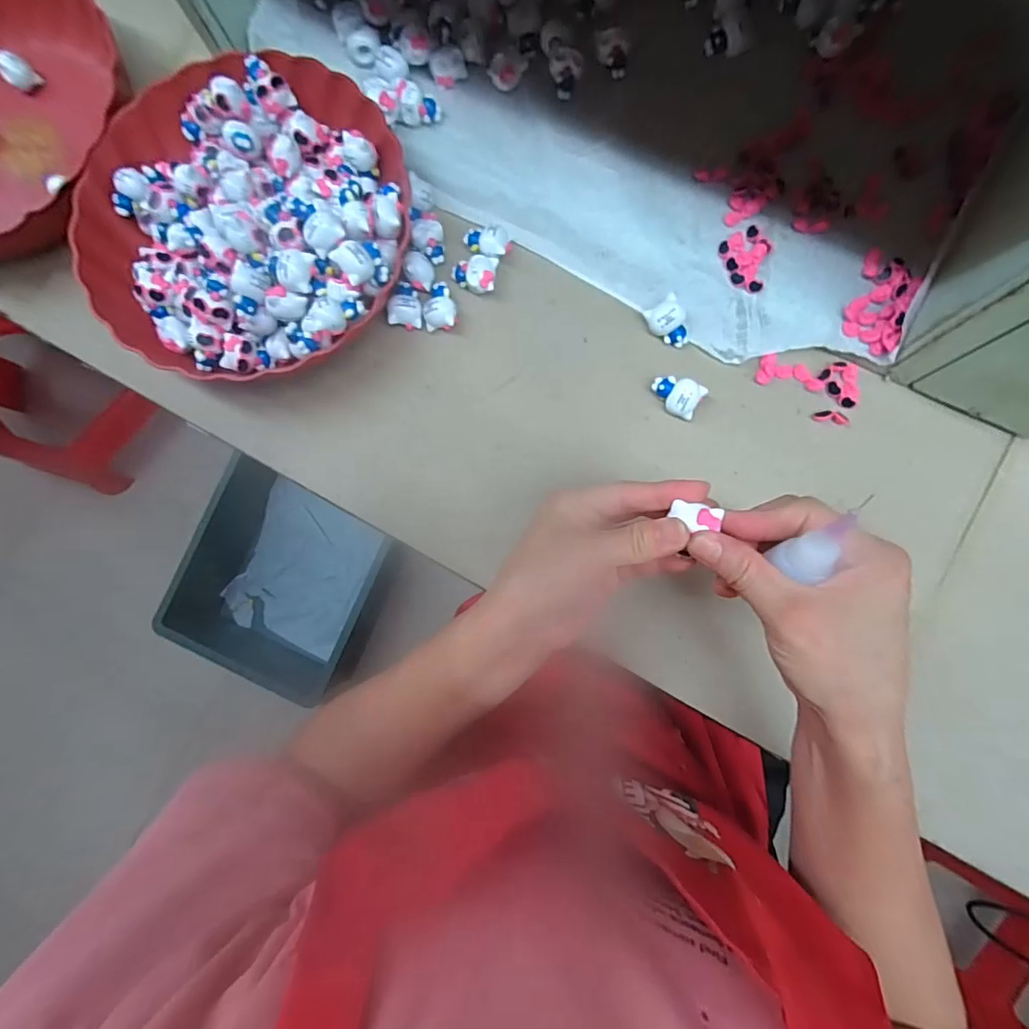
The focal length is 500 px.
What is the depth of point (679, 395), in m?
0.350
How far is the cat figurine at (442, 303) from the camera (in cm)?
38.3
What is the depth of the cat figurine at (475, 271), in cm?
38.2
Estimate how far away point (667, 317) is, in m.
0.356
